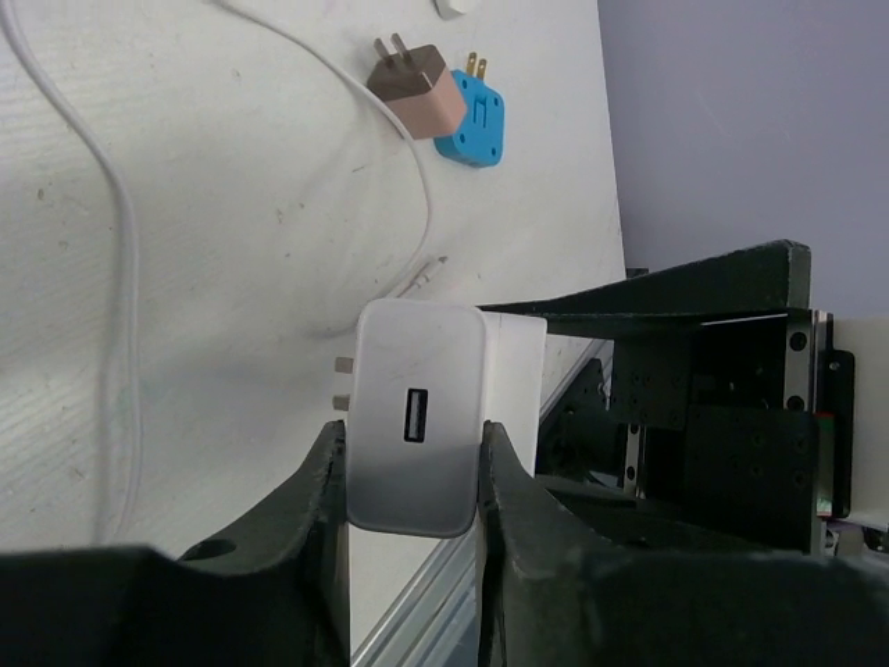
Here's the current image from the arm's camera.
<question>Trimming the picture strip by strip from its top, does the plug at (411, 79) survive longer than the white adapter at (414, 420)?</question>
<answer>no</answer>
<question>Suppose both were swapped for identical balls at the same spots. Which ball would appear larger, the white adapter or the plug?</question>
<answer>the white adapter</answer>
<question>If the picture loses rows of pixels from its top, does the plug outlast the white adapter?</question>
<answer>no</answer>
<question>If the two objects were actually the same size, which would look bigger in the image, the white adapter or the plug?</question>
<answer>the white adapter</answer>
